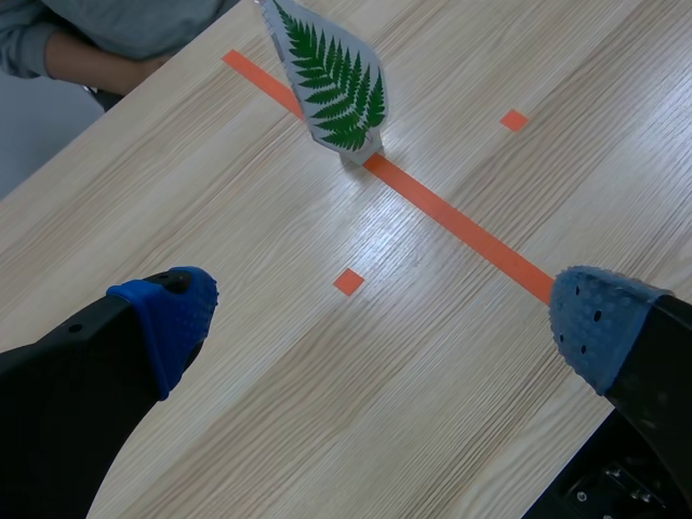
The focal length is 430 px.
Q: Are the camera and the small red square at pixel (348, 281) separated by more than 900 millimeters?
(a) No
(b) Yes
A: a
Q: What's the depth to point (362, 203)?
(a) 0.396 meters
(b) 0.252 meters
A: a
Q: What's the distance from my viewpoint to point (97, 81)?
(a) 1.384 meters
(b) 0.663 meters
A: b
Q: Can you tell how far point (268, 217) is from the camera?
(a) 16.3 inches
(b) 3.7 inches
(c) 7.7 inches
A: a
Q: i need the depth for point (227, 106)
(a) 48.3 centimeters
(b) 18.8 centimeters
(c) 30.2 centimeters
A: a
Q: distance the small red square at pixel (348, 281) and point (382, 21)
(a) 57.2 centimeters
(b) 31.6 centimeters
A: b
